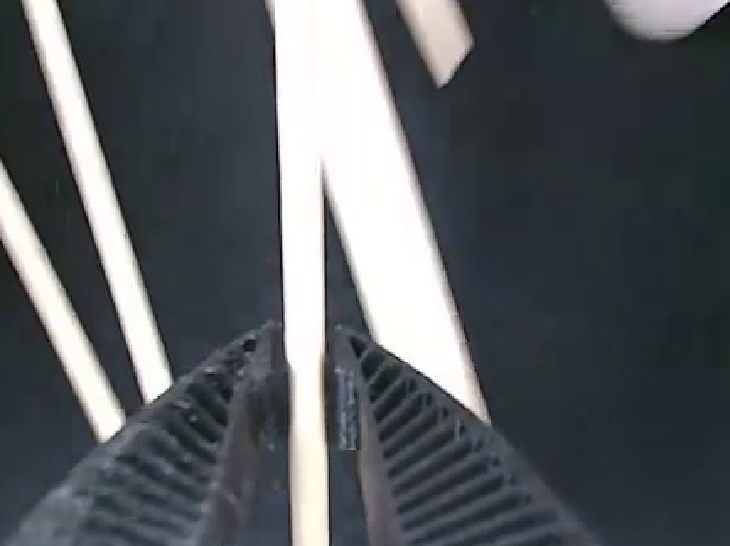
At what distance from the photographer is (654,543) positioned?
0.218 m

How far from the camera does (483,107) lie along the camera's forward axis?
21.3 cm

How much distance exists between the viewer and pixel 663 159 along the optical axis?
22.2cm

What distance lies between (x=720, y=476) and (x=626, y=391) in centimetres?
3.7

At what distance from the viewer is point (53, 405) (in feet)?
0.626

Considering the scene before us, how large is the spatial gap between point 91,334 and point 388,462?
0.117 m

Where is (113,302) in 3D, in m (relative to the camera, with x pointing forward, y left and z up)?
(0.194, 0.064, -0.007)

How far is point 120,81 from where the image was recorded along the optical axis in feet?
0.642

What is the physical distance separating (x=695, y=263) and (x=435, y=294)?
0.078 m

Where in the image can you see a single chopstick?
(304, 160)

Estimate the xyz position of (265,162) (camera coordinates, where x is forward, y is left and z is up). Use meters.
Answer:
(0.202, 0.026, 0.029)

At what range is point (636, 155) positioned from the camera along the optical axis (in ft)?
0.724

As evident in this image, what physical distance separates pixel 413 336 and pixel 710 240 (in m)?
0.093

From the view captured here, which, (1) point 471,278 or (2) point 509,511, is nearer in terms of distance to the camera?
(2) point 509,511

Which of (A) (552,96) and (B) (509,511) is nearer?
(B) (509,511)

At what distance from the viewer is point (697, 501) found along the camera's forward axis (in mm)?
220

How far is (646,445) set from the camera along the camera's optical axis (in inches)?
8.60
